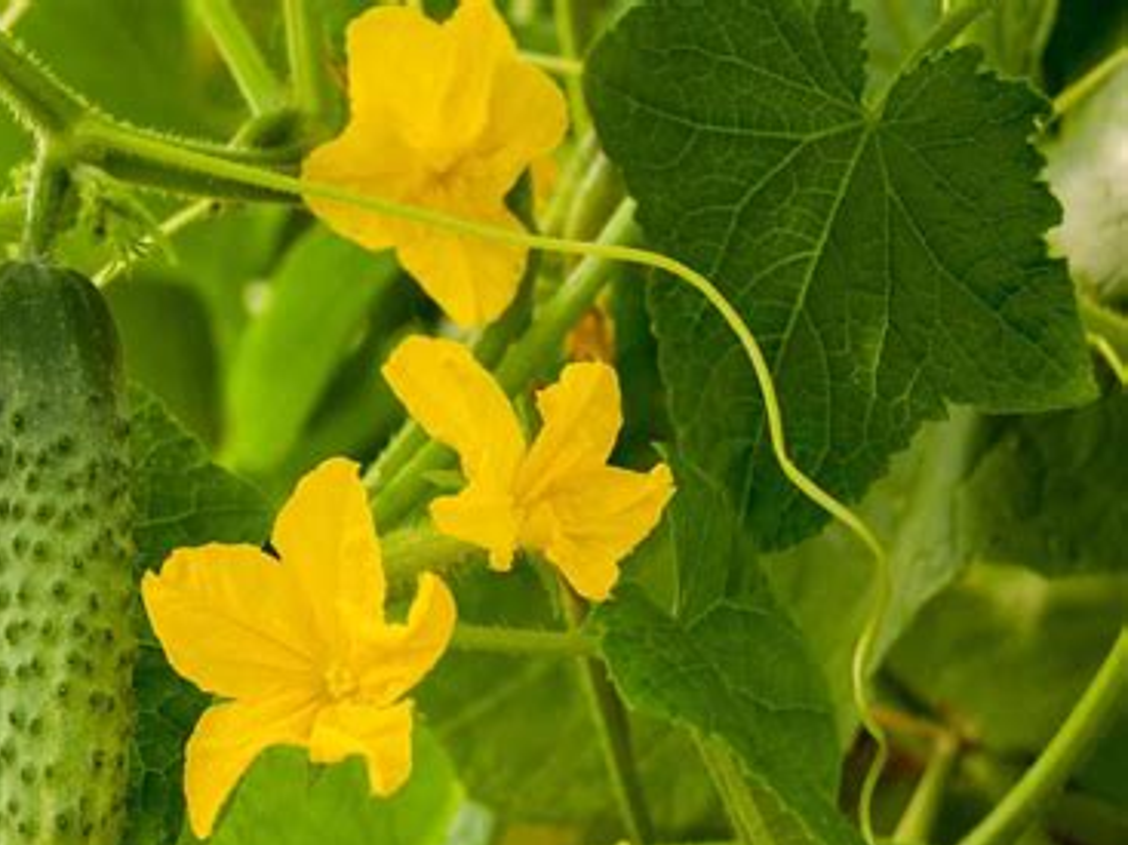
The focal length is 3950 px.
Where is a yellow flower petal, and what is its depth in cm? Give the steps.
Location: (333, 548)
Edge pixels: (321, 465), (345, 637)
Span in pixels = sqrt((345 - 321)**2 + (637 - 465)**2) = 174 px
Real span ~ 2.6 cm
Depth = focal length * real span / span in pixels = 3950 * 2.6 / 174 = 59.0 cm
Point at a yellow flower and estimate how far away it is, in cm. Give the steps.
Location: (296, 643)
Edge pixels: (204, 837), (358, 468)
Span in pixels = sqrt((358 - 204)**2 + (837 - 468)**2) = 400 px
Real span ~ 6.1 cm
Depth = focal length * real span / span in pixels = 3950 * 6.1 / 400 = 60.2 cm
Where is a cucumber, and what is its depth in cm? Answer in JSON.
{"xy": [35, 594], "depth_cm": 59.9}
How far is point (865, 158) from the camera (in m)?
0.669
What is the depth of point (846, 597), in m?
0.814
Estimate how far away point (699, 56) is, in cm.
66.9
